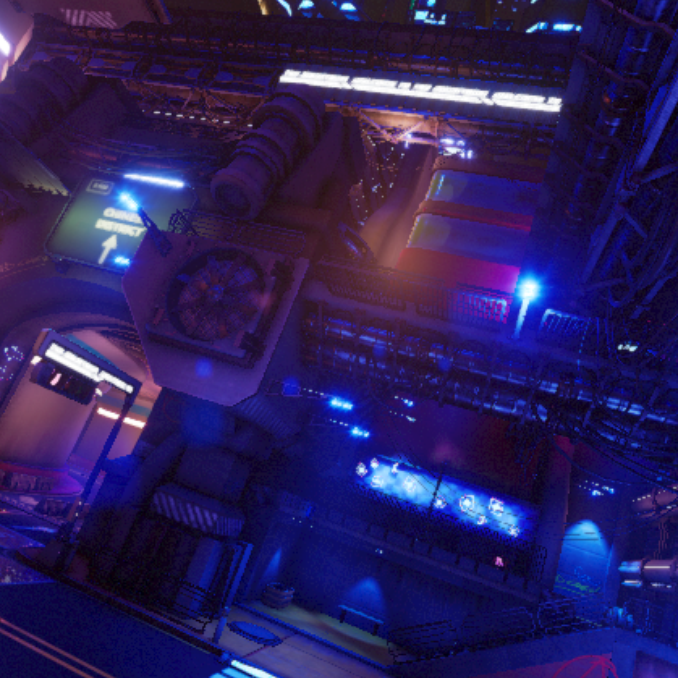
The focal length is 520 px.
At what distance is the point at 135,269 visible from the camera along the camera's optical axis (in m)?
21.1

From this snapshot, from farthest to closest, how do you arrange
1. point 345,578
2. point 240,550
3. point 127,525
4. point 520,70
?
point 520,70 > point 345,578 > point 240,550 > point 127,525

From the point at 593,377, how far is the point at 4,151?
2806 centimetres

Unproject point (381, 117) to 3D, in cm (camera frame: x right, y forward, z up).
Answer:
(389, 4889, 2032)

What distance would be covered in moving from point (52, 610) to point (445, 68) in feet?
164

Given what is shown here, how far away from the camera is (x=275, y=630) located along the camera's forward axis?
20363mm

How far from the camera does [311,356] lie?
69.5 feet

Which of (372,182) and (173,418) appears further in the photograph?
(372,182)

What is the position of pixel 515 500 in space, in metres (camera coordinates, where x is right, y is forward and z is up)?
(11.55, 33.30, -10.64)

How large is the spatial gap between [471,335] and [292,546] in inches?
658

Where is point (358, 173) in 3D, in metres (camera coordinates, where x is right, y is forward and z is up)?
(1.29, 34.78, 10.80)

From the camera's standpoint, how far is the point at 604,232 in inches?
543

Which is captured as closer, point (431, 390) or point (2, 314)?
point (431, 390)

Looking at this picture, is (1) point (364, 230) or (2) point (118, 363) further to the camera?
(1) point (364, 230)

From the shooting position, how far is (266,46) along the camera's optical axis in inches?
2055

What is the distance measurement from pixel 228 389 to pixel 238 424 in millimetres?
2825

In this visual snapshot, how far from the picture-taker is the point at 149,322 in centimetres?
1994

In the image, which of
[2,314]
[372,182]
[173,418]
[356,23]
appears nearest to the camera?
[173,418]

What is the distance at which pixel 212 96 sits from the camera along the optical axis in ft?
175

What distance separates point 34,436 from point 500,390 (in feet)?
109

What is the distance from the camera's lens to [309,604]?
27.3 meters

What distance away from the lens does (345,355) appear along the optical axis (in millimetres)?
20695

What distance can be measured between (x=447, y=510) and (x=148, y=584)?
2128 cm
